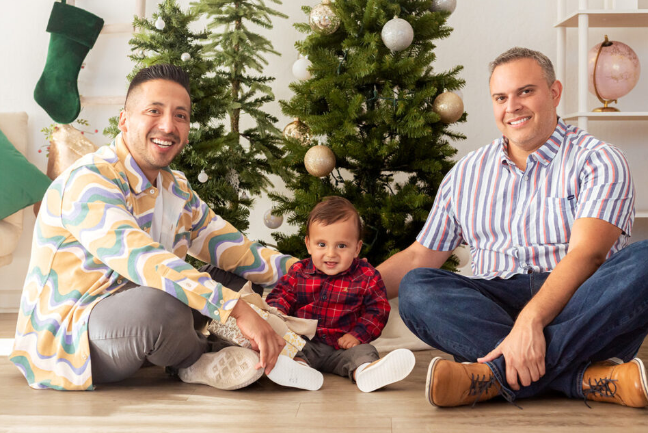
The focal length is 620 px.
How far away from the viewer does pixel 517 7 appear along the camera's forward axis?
114 inches

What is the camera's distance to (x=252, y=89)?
259 centimetres

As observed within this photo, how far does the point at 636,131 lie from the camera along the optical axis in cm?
287

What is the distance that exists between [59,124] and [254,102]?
105 centimetres

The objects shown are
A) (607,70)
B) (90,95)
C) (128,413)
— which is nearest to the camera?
(128,413)

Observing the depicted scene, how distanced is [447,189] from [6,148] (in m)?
1.99

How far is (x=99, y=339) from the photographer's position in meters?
1.46

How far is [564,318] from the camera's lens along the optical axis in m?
1.36

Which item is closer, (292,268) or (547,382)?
(547,382)

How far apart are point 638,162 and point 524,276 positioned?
5.45 feet

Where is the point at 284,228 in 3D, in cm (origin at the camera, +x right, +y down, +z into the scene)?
(-19, 6, 296)

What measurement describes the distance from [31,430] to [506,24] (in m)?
2.57

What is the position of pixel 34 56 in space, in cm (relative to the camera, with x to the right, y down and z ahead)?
(-141, -78, 307)

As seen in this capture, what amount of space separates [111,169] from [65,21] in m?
1.69

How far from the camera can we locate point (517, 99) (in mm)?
1603

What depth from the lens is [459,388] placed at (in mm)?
1273

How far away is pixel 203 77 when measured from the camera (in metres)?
2.44

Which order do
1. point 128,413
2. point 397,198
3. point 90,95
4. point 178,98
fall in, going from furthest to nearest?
point 90,95
point 397,198
point 178,98
point 128,413

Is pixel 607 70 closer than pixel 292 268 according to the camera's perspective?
No

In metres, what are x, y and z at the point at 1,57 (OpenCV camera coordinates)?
(-1.57, -0.78, 3.06)

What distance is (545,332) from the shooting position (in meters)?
1.34

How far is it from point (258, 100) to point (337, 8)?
0.54 m
